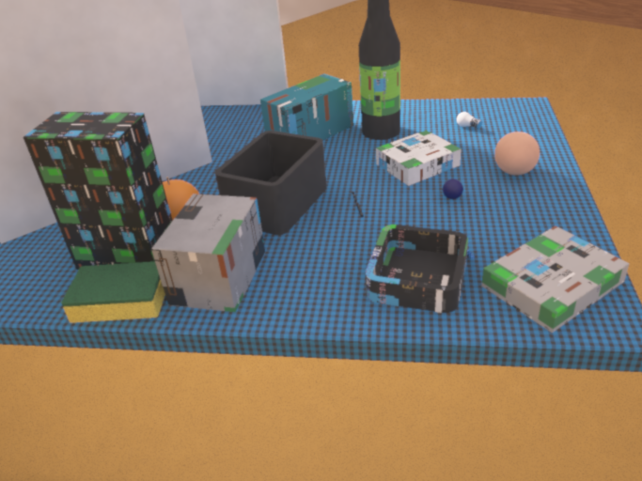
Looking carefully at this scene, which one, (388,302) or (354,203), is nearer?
(388,302)

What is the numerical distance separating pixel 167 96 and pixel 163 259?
300mm

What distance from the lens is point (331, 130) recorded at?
0.910 metres

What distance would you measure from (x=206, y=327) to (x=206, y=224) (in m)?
0.104

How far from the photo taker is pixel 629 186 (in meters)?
2.180

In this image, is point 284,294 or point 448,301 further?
point 284,294

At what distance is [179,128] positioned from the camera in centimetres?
82.0

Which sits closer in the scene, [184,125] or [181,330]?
[181,330]

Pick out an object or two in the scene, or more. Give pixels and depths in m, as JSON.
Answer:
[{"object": "box", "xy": [417, 157], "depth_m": 0.785}, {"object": "bulb", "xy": [468, 120], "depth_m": 0.891}, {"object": "ball", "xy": [517, 153], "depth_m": 0.744}]

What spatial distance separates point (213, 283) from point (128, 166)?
14.4 centimetres

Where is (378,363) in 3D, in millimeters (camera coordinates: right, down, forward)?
(154, 328, 1585)

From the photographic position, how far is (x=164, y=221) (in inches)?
26.55

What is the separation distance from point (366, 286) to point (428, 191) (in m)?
0.217

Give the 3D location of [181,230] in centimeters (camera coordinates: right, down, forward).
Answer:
(-14.1, -1.0, 59.9)

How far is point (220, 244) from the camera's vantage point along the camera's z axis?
57.4cm

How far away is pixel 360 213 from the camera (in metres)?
0.729

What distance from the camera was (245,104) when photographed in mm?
1037

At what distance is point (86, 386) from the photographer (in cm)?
160.2
